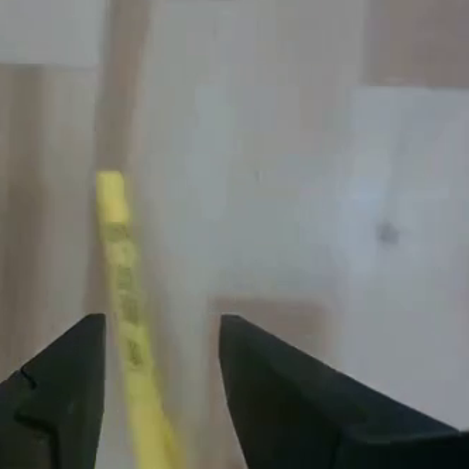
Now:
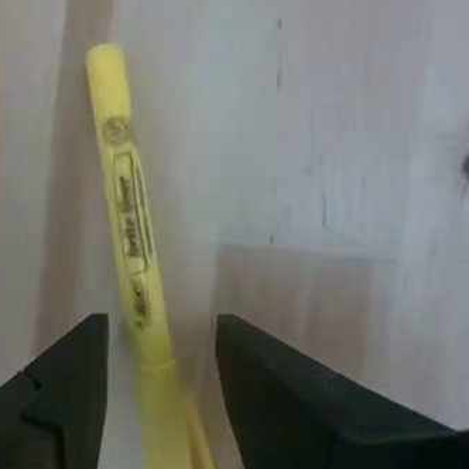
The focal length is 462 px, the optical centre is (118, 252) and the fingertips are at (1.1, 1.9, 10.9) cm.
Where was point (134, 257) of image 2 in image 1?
[127, 322]
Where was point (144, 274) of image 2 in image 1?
[136, 334]
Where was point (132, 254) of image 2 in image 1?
[125, 319]
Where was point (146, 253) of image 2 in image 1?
[136, 319]
